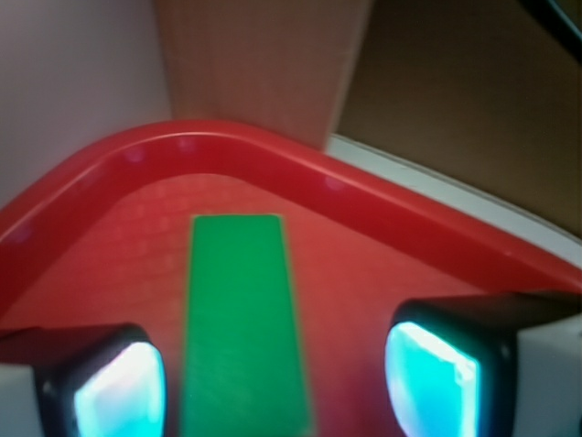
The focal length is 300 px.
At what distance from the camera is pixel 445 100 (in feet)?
0.434

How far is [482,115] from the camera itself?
12.9cm

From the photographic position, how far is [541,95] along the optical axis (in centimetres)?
11.4

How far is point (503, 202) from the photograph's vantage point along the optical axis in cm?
14.9

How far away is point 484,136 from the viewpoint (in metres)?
0.135

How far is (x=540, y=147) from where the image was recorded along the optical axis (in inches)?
4.96

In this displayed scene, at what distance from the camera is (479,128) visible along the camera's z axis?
13.3 cm

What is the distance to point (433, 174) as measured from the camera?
15.5 centimetres
